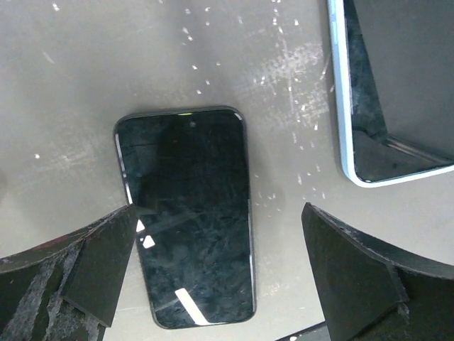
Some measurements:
To grasp the phone at x=183, y=158, the jaws have to slide left.
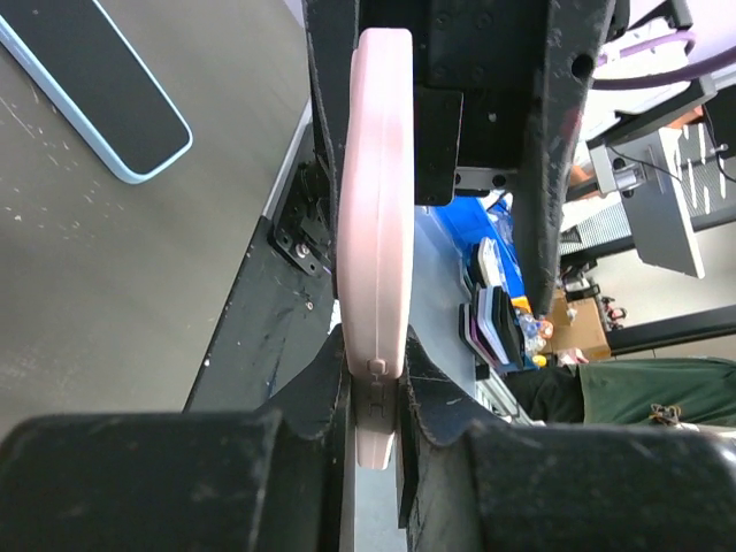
To grasp the phone case at x=67, y=106, the jaws have to slide left.
